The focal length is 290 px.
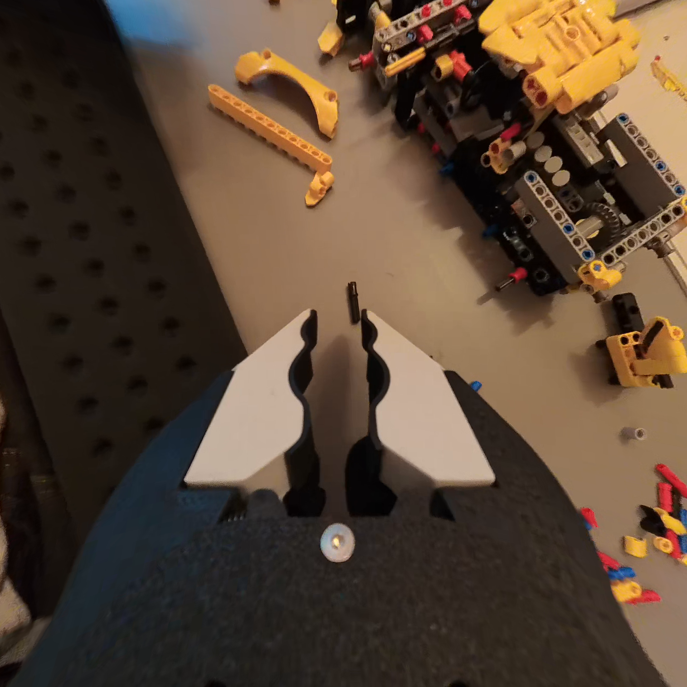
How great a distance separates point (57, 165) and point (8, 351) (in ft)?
0.384

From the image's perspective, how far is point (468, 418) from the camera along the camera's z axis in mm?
78

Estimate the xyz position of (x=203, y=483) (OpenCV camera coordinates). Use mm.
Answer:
(-31, 31, 63)

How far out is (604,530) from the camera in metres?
0.170

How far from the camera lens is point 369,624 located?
1.61 inches

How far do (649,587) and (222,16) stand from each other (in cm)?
44.4

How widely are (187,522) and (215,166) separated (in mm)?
196

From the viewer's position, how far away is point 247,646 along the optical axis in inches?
1.54

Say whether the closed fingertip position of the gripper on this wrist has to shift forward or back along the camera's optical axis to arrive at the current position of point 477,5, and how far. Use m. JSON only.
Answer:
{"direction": "forward", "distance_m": 0.023}

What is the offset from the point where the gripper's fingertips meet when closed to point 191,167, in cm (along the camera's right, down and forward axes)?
(-9.3, -9.3, 2.5)

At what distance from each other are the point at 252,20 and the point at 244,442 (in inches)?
10.70

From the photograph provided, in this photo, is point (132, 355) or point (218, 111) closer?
point (132, 355)

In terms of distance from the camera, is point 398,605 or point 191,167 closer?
point 398,605

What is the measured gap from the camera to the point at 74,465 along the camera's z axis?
13.5 centimetres

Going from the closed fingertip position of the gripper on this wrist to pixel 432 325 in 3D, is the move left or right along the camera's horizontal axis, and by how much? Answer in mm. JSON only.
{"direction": "right", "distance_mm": 56}

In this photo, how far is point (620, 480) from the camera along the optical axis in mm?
174

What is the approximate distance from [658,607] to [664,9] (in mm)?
403

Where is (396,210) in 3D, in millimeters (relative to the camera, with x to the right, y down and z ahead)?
(34, -85, 185)

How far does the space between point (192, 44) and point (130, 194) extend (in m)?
0.121

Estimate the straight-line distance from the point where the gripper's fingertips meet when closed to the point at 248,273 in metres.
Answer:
0.065

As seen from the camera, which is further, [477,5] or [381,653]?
[477,5]

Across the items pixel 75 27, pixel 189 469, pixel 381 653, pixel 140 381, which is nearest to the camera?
pixel 381 653

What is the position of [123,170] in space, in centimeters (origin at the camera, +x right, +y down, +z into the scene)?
(-11.8, -9.3, 15.5)

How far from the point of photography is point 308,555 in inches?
1.88

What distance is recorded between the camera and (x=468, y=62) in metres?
0.171

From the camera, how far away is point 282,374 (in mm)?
93

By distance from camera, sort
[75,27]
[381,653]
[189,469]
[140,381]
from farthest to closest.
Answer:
[75,27] → [140,381] → [189,469] → [381,653]
